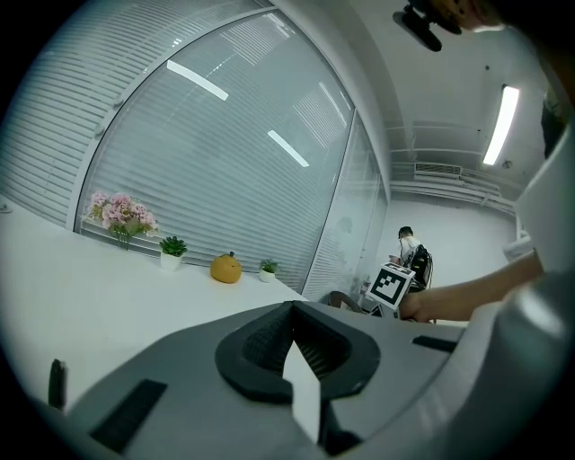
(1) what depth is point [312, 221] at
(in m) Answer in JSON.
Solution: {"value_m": 0.793}
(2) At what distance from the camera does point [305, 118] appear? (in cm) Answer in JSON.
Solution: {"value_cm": 61.2}
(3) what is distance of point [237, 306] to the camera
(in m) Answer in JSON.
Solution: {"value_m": 0.283}
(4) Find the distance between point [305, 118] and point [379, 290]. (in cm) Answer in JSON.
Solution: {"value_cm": 83.4}
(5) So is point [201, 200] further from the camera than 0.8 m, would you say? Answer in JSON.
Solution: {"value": false}
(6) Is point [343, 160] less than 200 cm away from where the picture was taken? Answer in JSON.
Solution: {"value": true}
